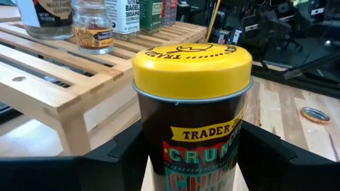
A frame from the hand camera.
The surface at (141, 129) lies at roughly 3.3 in from the camera.
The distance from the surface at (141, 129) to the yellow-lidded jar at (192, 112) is 1.3 in.
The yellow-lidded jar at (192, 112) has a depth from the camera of 2.5 in.
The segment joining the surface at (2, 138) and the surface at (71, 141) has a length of 10.6 in.
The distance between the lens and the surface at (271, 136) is 3.0 in.
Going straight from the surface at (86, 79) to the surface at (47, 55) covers 2.9 in.
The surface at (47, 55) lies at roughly 7.3 in from the camera.
